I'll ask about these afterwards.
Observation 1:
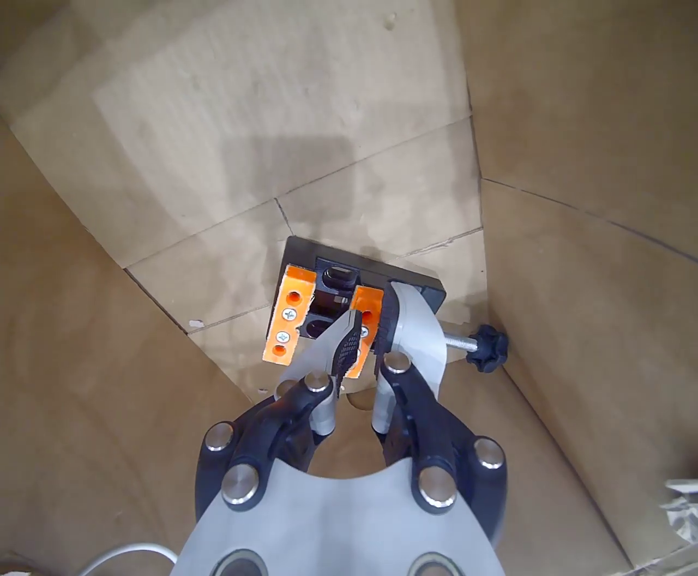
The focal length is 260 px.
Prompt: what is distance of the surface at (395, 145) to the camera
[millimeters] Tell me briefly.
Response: About 139mm from the camera.

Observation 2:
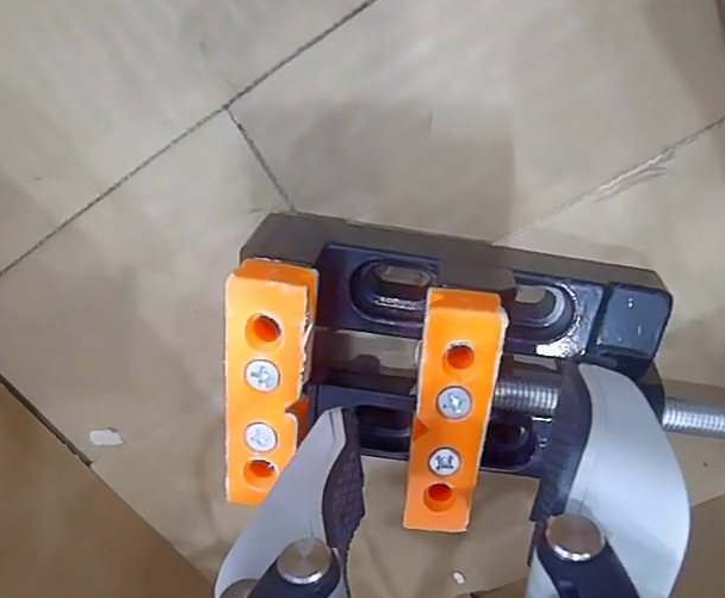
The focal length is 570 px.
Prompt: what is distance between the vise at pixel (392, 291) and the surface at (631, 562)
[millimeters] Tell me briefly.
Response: Roughly 87mm.

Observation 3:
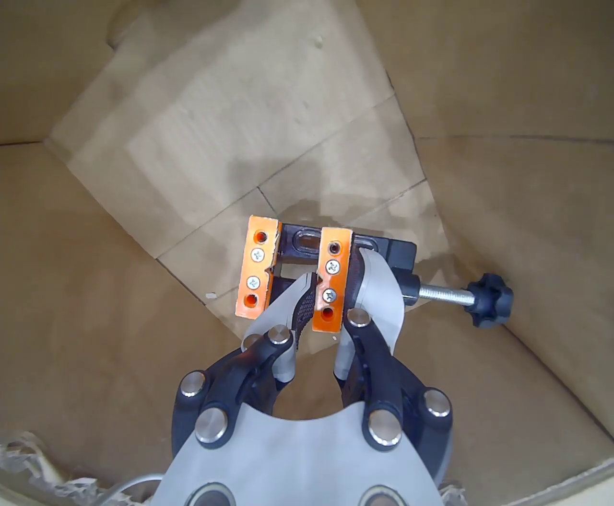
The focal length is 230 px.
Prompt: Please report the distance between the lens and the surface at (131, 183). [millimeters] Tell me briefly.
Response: About 173mm.

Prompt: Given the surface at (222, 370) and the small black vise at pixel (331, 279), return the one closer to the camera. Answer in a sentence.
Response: The nearer one is the surface at (222, 370).

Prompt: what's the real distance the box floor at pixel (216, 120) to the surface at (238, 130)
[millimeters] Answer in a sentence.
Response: I get 16mm.

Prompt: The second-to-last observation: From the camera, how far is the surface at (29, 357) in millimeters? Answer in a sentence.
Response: That's 192mm.

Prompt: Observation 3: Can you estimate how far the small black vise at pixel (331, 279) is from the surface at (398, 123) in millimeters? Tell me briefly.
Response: Around 122mm.

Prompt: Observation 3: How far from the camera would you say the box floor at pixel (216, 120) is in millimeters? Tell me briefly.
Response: Close to 155mm.

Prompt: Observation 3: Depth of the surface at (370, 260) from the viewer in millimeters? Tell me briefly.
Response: 111mm from the camera.

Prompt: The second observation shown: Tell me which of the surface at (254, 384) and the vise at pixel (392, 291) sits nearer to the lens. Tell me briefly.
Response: Looks like the surface at (254, 384).

